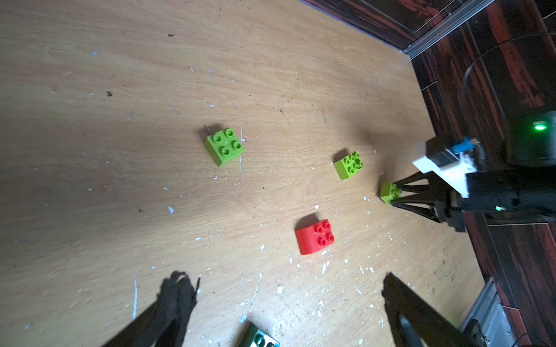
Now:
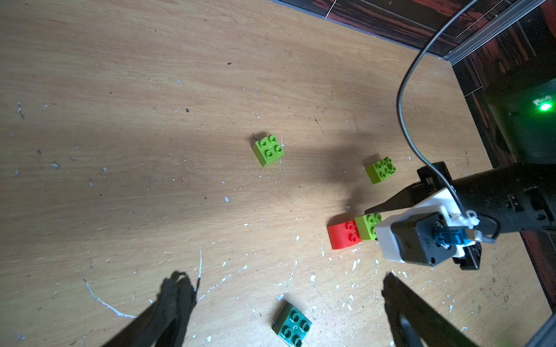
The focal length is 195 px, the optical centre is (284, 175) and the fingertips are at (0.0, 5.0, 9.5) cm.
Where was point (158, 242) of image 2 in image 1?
[67, 278]
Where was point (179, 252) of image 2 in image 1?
[102, 287]
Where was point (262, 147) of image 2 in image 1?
[215, 144]
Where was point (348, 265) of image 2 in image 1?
[317, 269]
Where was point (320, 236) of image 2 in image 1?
[288, 242]
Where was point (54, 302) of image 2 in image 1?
out of view
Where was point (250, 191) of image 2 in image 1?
[203, 197]
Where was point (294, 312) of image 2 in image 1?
[259, 335]
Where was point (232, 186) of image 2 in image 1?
[178, 193]
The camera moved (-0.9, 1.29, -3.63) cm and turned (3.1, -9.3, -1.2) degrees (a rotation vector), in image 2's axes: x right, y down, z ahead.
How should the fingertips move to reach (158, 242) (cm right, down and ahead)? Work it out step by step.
Same point in image 1: (67, 278)
Lens distortion: small
Without the rotation = (67, 278) rotated by (-3.1, 9.3, 1.2) degrees = (121, 272)
Disparity in x = 121 − 158 = -37 px
Pixels from centre = 121 − 284 = -163 px
Depth = (focal length × move right − pixels from centre × move ahead) / disparity = (195 × (-0.9) − (-163) × (-3.63)) / (-37) = (-175.5 − 591.69) / (-37) = -767.19 / (-37) = 20.7 cm
Right of the camera ≈ -13.4 cm
Down from the camera ≈ 6.7 cm
Offset = (right, down, depth) − fingertips = (-13.4, 6.7, 20.7) − (0.0, 5.0, 9.5) = (-13.4, 1.7, 11.2) cm
Is that point where the fingertips would close? no
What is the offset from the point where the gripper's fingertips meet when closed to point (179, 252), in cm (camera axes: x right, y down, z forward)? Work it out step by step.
Same point in image 1: (102, 287)
Lens distortion: small
Without the rotation = (102, 287) rotated by (-3.1, 9.3, 1.2) degrees = (148, 283)
Disparity in x = 148 − 179 = -31 px
Pixels from centre = 148 − 284 = -136 px
Depth = (focal length × move right − pixels from centre × move ahead) / disparity = (195 × (-0.9) − (-136) × (-3.63)) / (-31) = (-175.5 − 493.68) / (-31) = -669.18 / (-31) = 21.6 cm
Right of the camera ≈ -11.6 cm
Down from the camera ≈ 8.0 cm
Offset = (right, down, depth) − fingertips = (-11.6, 8.0, 21.6) − (0.0, 5.0, 9.5) = (-11.6, 3.0, 12.1) cm
Is that point where the fingertips would close? no
